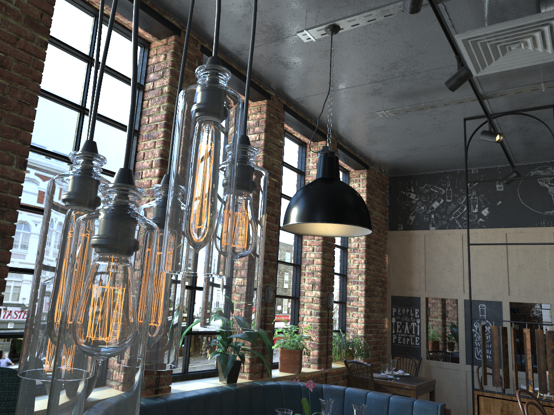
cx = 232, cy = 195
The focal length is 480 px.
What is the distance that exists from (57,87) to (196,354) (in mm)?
2210

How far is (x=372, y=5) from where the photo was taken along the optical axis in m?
3.05

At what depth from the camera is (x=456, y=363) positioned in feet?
19.0

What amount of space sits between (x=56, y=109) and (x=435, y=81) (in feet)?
9.82

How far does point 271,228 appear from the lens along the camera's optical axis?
4.18m

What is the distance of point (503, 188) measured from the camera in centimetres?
592

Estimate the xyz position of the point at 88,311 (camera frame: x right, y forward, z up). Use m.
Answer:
(-0.12, 0.40, -0.10)

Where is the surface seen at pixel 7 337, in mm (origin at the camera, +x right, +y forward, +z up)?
(-1167, 2489, -746)

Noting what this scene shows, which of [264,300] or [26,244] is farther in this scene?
[264,300]

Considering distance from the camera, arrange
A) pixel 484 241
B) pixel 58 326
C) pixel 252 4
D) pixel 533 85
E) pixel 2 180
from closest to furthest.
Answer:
pixel 58 326 < pixel 2 180 < pixel 252 4 < pixel 533 85 < pixel 484 241

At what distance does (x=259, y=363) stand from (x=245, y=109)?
140 inches

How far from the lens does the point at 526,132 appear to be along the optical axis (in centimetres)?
489

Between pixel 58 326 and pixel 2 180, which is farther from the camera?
pixel 2 180

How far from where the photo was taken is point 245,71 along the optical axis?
158 inches

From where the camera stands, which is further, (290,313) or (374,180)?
(374,180)

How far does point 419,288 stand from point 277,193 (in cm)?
306

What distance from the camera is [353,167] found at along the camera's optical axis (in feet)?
20.2

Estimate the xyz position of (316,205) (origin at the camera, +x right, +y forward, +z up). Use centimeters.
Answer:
(46, 261, -5)

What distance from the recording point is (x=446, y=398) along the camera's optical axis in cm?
577

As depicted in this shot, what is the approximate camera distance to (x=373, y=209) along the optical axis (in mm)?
6250

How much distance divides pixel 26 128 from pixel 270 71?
7.30 feet

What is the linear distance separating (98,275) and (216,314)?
0.23 m

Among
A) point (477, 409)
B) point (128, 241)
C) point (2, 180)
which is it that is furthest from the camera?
point (477, 409)
